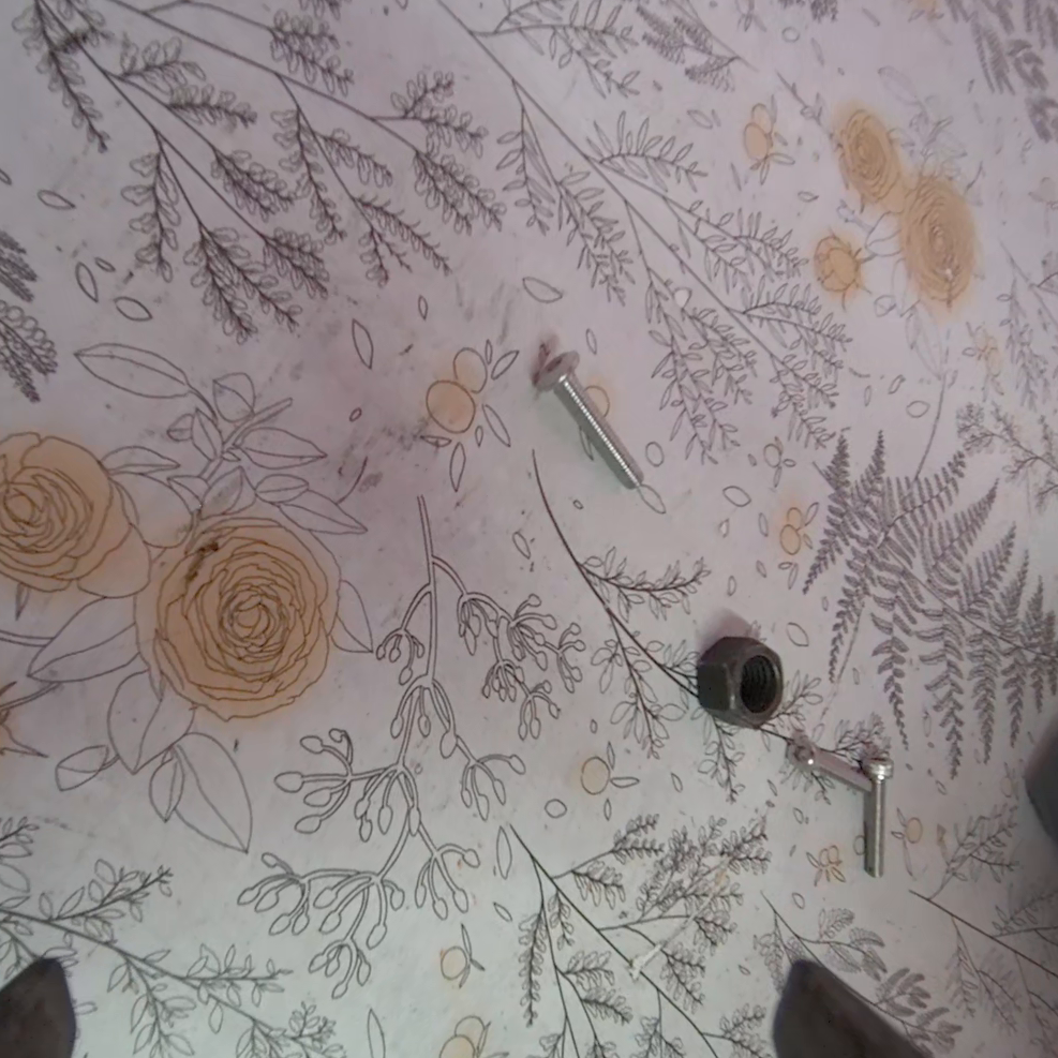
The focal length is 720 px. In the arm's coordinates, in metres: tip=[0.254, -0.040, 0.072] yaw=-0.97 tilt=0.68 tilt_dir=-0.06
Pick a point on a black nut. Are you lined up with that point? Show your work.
Black nut: pixel (740, 679)
Going straight down, the gripper lands at: (301, 848)
Gap right in the image ≈ 0.114 m
Gap up in the image ≈ 0.030 m
Image right, in the arm's axes = (cos(yaw), sin(yaw)) = (cos(-0.97), sin(-0.97)) = (0.565, -0.825)
Image up, in the arm's axes = (-sin(yaw), cos(yaw)) = (0.825, 0.565)
Move = gap right × image right + gap up × image up = 0.114 × (0.565, -0.825) + 0.030 × (0.825, 0.565) = (0.089, -0.077) m
New position = tip + move = (0.254, -0.040) + (0.089, -0.077) = (0.343, -0.117) m
Distance to move = √(0.089² + (-0.077)²) = 0.118 m
Lined up (within 0.02 m)? 0.118 ≥ 0.02, so no
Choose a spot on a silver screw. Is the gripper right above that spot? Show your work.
Silver screw: pixel (554, 380)
Going straight down, the gripper lands at: (301, 848)
Gap right in the image ≈ 0.058 m
Gap up in the image ≈ 0.099 m
Image right, in the arm's axes = (cos(yaw), sin(yaw)) = (cos(-0.97), sin(-0.97)) = (0.565, -0.825)
Image up, in the arm's axes = (-sin(yaw), cos(yaw)) = (0.825, 0.565)
Move = gap right × image right + gap up × image up = 0.058 × (0.565, -0.825) + 0.099 × (0.825, 0.565) = (0.114, 0.008) m
New position = tip + move = (0.254, -0.040) + (0.114, 0.008) = (0.368, -0.032) m
Distance to move = √(0.114² + 0.008²) = 0.114 m
Lined up (within 0.02 m)? 0.114 ≥ 0.02, so no
